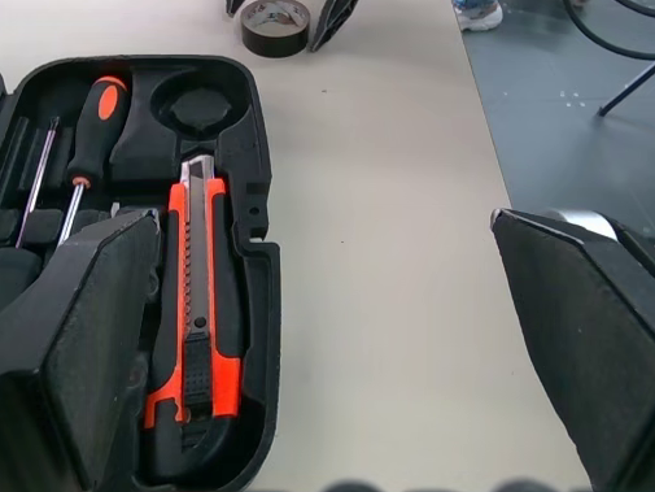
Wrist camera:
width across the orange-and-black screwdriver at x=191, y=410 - 4 cm
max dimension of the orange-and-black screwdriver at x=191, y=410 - 14 cm
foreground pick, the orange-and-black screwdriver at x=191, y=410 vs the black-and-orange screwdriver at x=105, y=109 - The orange-and-black screwdriver
